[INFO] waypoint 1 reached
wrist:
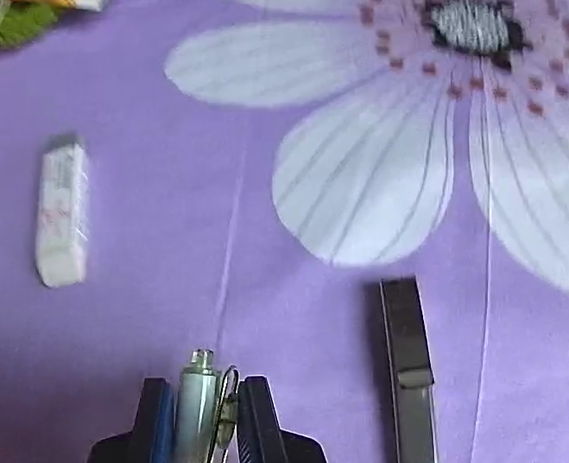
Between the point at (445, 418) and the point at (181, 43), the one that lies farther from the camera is the point at (181, 43).
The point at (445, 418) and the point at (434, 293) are 3.8 cm apart.
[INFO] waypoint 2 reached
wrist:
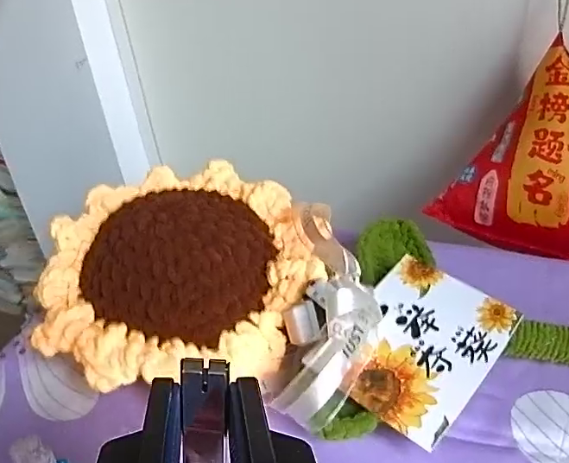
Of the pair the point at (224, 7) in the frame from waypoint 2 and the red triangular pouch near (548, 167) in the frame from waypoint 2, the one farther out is the point at (224, 7) in the frame from waypoint 2.
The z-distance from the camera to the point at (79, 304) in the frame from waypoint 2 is 32.2 cm.
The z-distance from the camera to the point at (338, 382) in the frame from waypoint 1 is 14.6 cm.
